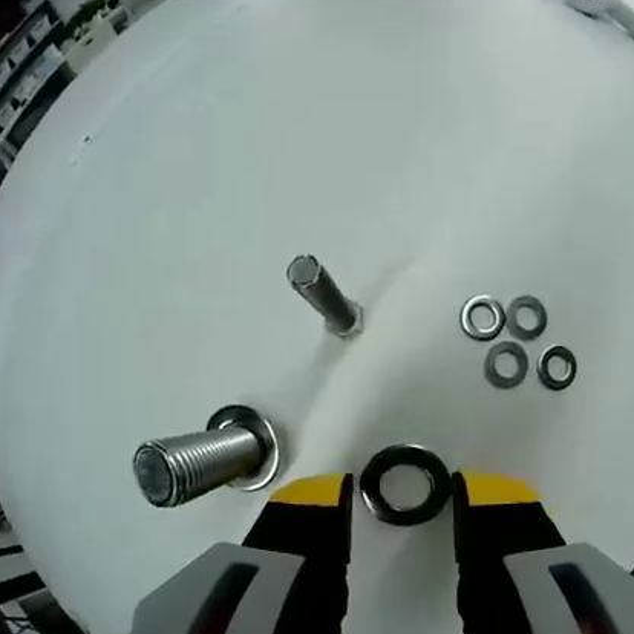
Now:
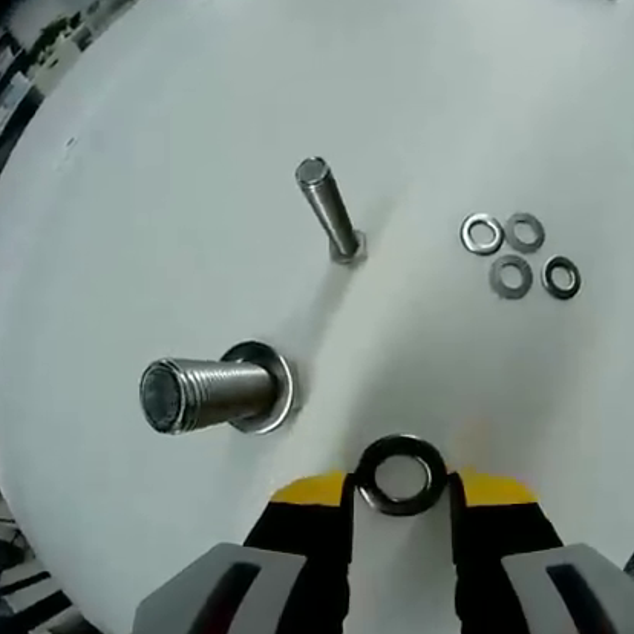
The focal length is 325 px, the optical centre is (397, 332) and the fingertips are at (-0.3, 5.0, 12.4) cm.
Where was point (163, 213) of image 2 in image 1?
[165, 247]
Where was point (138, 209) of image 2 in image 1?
[142, 235]
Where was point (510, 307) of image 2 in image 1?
[503, 394]
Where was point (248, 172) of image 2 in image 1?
[253, 220]
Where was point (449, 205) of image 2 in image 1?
[451, 282]
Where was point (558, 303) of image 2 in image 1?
[551, 393]
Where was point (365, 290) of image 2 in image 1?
[359, 357]
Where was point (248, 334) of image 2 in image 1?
[237, 396]
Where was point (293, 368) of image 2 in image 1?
[280, 433]
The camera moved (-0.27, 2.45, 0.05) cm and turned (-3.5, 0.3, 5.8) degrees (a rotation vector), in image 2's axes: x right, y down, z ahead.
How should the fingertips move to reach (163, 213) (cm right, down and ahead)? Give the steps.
Match in image 1: (165, 247)
Lens distortion: too large to triangulate
Depth ~ 14.1 cm
Right of the camera ~ -13.4 cm
Down from the camera ~ -6.8 cm
From the fingertips = (right, down, depth) - fingertips = (-13.4, -6.8, 14.1) - (-0.3, 5.0, 12.4) = (-13.1, -11.8, 1.7) cm
Between the fingers? no
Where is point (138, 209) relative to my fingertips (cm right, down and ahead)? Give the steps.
Match in image 1: (142, 235)
Lens distortion: too large to triangulate
Depth ~ 14.3 cm
Right of the camera ~ -16.1 cm
Down from the camera ~ -7.7 cm
From the fingertips = (right, down, depth) - fingertips = (-16.1, -7.7, 14.3) - (-0.3, 5.0, 12.4) = (-15.8, -12.7, 1.9) cm
Between the fingers? no
